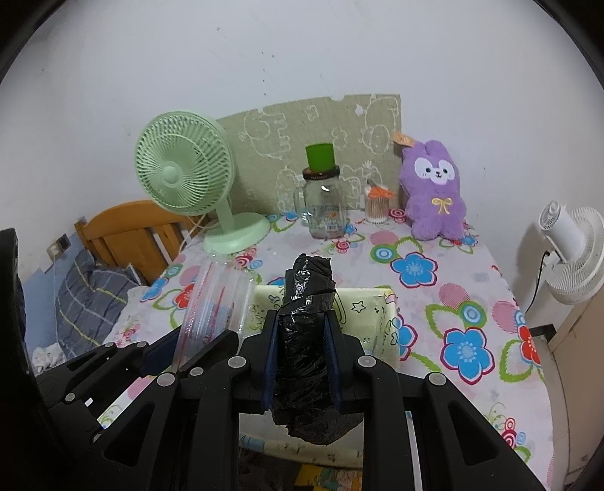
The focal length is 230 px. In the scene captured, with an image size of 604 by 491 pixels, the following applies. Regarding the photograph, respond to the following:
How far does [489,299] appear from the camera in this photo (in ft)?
0.888

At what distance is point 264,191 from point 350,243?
288 millimetres

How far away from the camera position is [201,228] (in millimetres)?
659

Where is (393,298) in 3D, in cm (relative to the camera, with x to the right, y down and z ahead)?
(8.5, 3.6, 19.9)

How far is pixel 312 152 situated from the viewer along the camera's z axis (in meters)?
0.393

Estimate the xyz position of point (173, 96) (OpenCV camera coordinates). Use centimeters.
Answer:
(-35.0, -44.9, 45.7)

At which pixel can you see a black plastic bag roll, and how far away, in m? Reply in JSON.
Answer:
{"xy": [308, 298], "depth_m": 0.112}

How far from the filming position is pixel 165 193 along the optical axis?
1.250 feet

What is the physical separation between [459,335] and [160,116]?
57.7cm

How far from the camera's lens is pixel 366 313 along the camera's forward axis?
0.738ft

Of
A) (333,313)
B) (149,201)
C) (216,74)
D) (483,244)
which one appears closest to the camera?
(333,313)

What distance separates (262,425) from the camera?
202 millimetres

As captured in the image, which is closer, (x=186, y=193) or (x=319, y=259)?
(x=319, y=259)

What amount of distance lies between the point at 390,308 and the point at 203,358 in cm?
15.6

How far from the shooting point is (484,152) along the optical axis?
0.396m

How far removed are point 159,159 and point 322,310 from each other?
15.77 inches

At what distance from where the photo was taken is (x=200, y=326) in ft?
0.434

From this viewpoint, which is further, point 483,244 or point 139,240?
point 139,240
